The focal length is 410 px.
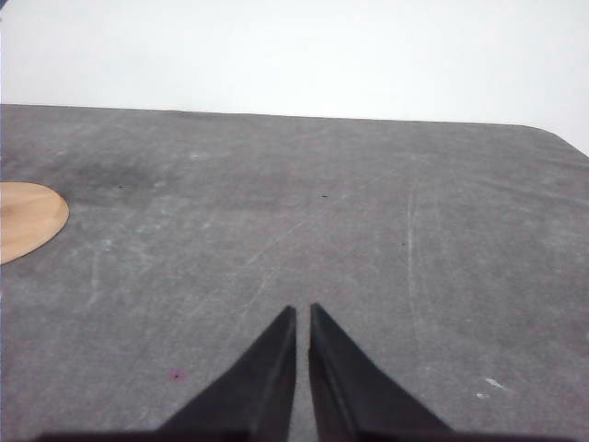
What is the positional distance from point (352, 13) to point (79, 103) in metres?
0.47

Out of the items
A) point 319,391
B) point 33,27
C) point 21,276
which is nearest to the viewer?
point 319,391

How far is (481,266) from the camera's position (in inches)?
14.09

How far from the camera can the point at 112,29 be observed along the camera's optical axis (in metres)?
0.65

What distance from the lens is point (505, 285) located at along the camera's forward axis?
0.34 metres

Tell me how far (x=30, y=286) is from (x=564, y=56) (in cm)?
76.5

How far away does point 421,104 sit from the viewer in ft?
2.29

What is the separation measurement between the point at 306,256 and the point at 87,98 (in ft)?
1.81

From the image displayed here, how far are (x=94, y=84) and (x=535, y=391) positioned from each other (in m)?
0.73

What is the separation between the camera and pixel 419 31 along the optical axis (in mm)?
644

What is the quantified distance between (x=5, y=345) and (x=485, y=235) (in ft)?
1.30

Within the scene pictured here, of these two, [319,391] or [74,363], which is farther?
[74,363]

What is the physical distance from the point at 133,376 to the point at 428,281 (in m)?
0.23

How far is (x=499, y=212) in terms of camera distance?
1.448 feet

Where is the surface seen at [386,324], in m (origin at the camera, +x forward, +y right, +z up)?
(0.294, 0.060, -0.074)

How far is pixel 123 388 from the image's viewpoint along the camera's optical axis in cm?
24.3

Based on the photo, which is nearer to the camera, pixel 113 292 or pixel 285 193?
pixel 113 292

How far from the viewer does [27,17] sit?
642 millimetres

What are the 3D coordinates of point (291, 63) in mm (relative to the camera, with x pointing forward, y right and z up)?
(670, -18, 252)

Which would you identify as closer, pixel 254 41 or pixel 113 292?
pixel 113 292

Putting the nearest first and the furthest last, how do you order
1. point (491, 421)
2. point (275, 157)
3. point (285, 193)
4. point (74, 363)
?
point (491, 421), point (74, 363), point (285, 193), point (275, 157)

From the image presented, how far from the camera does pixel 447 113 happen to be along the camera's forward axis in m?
0.70

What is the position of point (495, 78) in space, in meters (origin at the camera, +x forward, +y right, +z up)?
(0.673, 0.310, 0.227)
